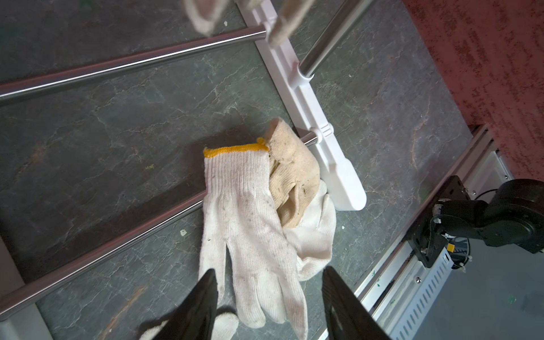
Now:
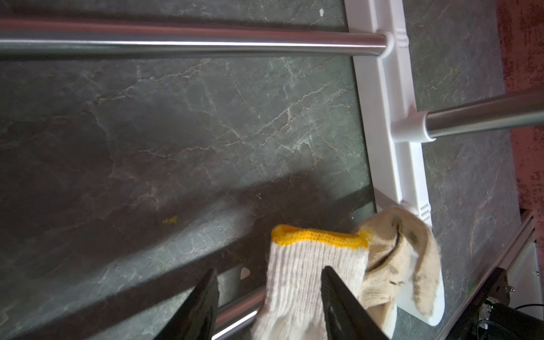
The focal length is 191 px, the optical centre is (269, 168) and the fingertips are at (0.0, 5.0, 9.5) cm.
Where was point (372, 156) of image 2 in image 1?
[287, 106]
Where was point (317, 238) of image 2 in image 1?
[231, 150]
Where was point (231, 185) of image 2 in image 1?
[184, 141]
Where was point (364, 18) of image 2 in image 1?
[252, 18]
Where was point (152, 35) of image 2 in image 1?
[110, 65]
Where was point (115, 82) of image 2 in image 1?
[103, 97]
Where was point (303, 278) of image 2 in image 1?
[226, 173]
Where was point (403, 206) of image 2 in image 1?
[311, 130]
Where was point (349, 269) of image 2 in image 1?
[254, 163]
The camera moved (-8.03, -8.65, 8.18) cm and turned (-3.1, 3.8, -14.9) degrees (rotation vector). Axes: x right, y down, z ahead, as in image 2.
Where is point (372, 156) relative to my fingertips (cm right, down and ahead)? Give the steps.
Match in image 1: (287, 106)
Lens distortion: small
With the camera's turn undone = (287, 106) rotated by (3.1, -3.8, 14.9) degrees = (291, 100)
Shift in x = 291 - 372 = -81 px
Pixels from centre = 291 - 269 = 22 px
Depth = (focal length × move right - pixels from centre × move ahead) / shift = (191 × (-8.03) - 22 × 8.18) / (-81) = (-1533.73 - 179.96) / (-81) = -1713.69 / (-81) = 21.2 cm
Right of the camera = (x - centre x) × depth / focal length = (372 - 269) × 21.2 / 191 = 11.4 cm
Down from the camera = (y - centre y) × depth / focal length = (156 - 168) × 21.2 / 191 = -1.3 cm
Offset = (right, down, depth) - fingertips = (11.4, -1.3, 21.2) - (0.0, 5.0, 9.5) = (11.4, -6.3, 11.7) cm
Would the fingertips close on that exact spot? no
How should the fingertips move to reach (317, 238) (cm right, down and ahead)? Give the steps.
Match in image 1: (231, 150)
Lens distortion: small
With the camera's turn undone = (231, 150) rotated by (3.1, -3.8, 14.9) degrees = (225, 128)
Shift in y = 128 - 238 = -110 px
Pixels from centre = 128 - 168 = -40 px
Depth = (focal length × move down - pixels from centre × move ahead) / shift = (191 × (-8.65) - (-40) × 8.18) / (-110) = (-1652.15 - (-327.2)) / (-110) = -1324.95 / (-110) = 12.0 cm
Right of the camera ≈ 3.0 cm
Down from the camera ≈ 4.1 cm
Offset = (right, down, depth) - fingertips = (3.0, 4.1, 12.0) - (0.0, 5.0, 9.5) = (3.0, -0.9, 2.5) cm
Would the fingertips close on that exact spot? no
